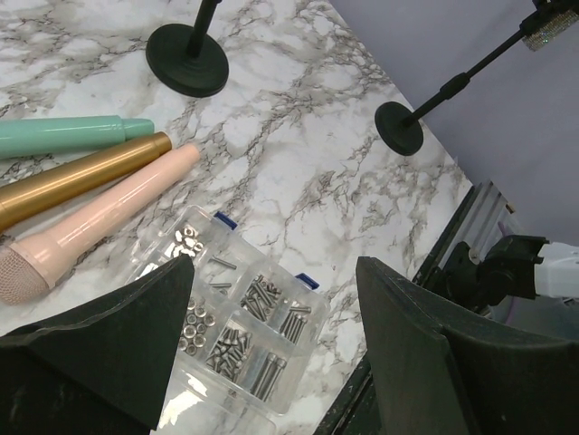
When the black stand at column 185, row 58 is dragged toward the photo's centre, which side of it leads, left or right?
Right.
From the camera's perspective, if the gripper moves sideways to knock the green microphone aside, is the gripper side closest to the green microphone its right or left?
Left.
